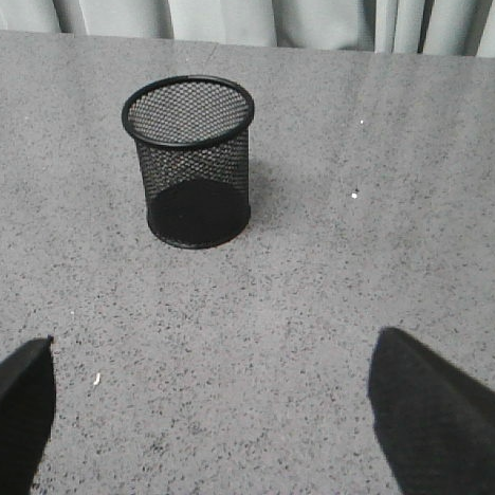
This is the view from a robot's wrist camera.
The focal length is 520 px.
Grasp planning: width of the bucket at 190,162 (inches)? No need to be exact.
roughly 3 inches
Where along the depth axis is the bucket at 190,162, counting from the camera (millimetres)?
roughly 328 millimetres
